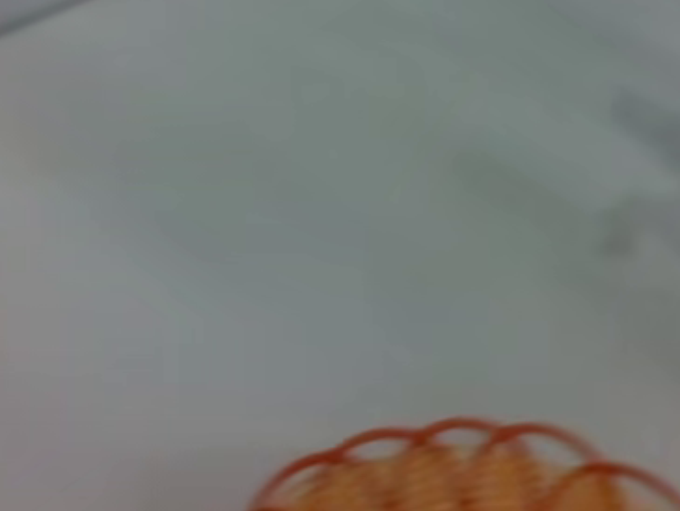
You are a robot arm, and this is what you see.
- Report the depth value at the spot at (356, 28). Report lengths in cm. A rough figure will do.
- Somewhere near 66 centimeters.
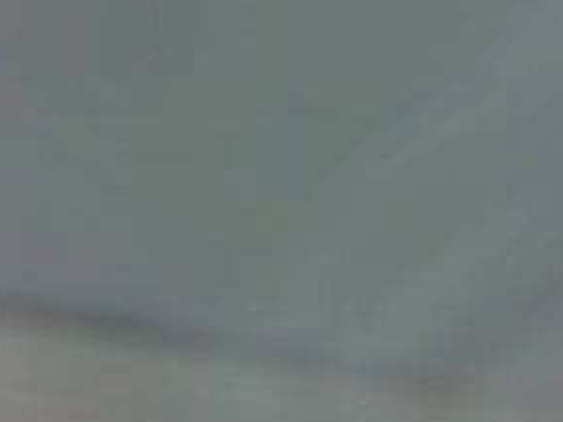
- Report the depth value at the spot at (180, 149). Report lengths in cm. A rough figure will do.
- Somewhere near 46 centimeters.
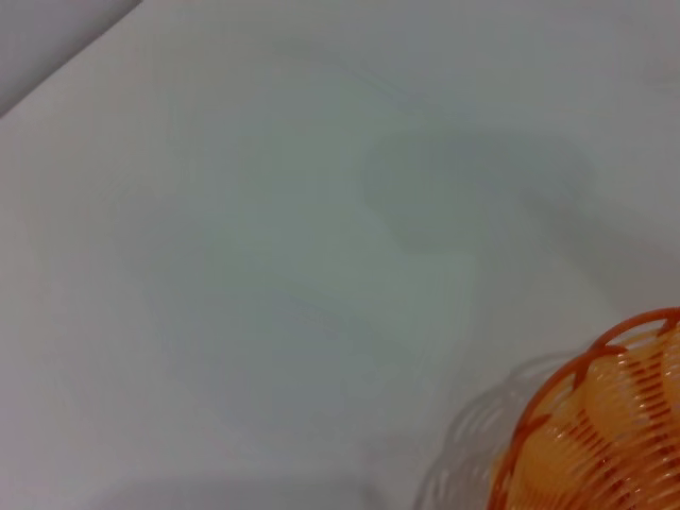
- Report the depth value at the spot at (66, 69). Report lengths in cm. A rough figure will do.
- Somewhere near 32 centimeters.
